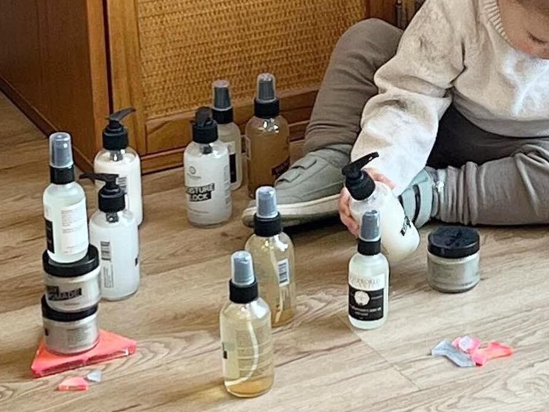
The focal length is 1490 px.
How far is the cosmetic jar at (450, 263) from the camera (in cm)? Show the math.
Endpoints: (453, 225), (453, 294)
Real size ≈ 8.7 cm
Size in pixels = 294 - 225 = 69 px
Depth = focal length · real size / size in pixels = 1490 · 8.7 / 69 = 187.9 cm
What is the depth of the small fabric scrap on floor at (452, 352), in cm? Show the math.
Endpoints: (432, 347), (474, 364)
Real size ≈ 5.4 cm
Size in pixels = √((474 - 432)² + (364 - 347)²) = 45 px
Depth = focal length · real size / size in pixels = 1490 · 5.4 / 45 = 178.8 cm
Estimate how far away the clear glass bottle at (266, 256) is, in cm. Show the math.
Endpoints: (256, 193), (294, 315)
Real size ≈ 15.4 cm
Size in pixels = √((294 - 256)² + (315 - 193)²) = 128 px
Depth = focal length · real size / size in pixels = 1490 · 15.4 / 128 = 179.3 cm
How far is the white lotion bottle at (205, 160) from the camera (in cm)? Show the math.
Endpoints: (202, 109), (209, 227)
Real size ≈ 16.3 cm
Size in pixels = √((209 - 202)² + (227 - 109)²) = 118 px
Depth = focal length · real size / size in pixels = 1490 · 16.3 / 118 = 205.8 cm
